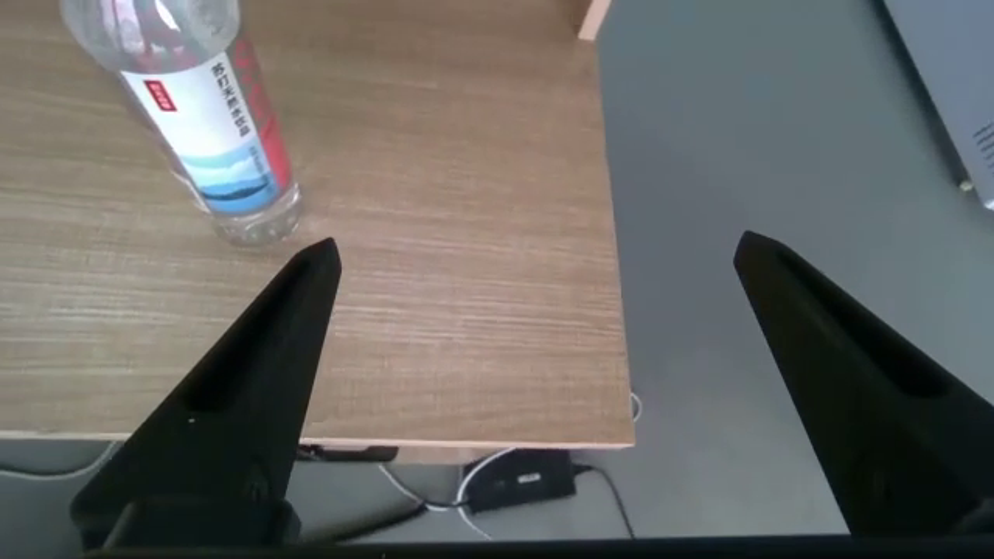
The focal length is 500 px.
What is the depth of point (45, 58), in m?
0.330
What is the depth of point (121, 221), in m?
0.302
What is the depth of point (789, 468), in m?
1.068
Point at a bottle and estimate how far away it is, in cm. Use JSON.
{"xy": [171, 44], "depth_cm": 17.9}
